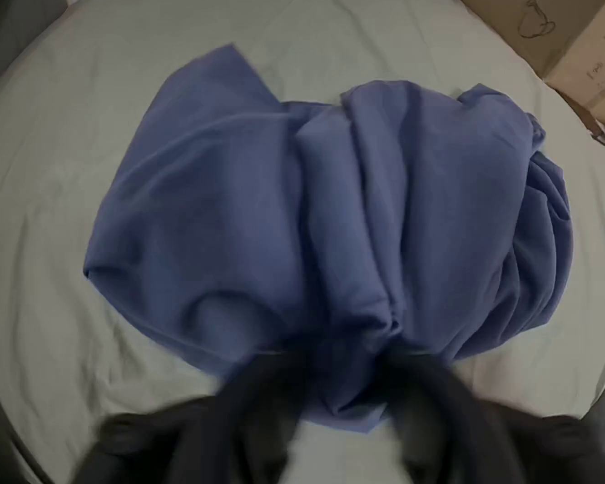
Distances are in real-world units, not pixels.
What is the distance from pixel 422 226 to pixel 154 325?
0.180m

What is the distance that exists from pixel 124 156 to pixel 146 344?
0.138 meters

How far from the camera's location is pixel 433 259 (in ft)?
0.430

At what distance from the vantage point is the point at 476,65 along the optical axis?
0.903 ft

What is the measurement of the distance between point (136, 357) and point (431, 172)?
21.4 centimetres

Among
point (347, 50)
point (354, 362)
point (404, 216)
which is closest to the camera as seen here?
point (354, 362)

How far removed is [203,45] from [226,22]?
0.070m

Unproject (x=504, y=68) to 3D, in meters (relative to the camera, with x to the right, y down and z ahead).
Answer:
(0.368, -0.328, 0.302)

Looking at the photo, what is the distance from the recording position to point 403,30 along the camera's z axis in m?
0.279

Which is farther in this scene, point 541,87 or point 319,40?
point 541,87

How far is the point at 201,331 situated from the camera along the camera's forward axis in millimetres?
145

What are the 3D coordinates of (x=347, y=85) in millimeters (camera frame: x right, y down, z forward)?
(37, -145, 206)

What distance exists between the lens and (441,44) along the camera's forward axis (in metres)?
0.282

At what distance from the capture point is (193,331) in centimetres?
14.7

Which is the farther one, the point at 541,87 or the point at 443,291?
the point at 541,87

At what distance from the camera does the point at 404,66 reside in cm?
23.3

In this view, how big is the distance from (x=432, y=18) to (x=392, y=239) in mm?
528

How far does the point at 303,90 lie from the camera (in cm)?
19.9

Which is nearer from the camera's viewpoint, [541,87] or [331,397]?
[331,397]

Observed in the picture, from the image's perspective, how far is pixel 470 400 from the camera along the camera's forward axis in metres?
0.065

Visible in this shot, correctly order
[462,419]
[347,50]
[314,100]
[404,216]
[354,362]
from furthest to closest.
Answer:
[347,50] → [314,100] → [404,216] → [354,362] → [462,419]

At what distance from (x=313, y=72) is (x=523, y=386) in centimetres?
33.0

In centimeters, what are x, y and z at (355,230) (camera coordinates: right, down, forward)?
(2.8, -0.6, 13.6)
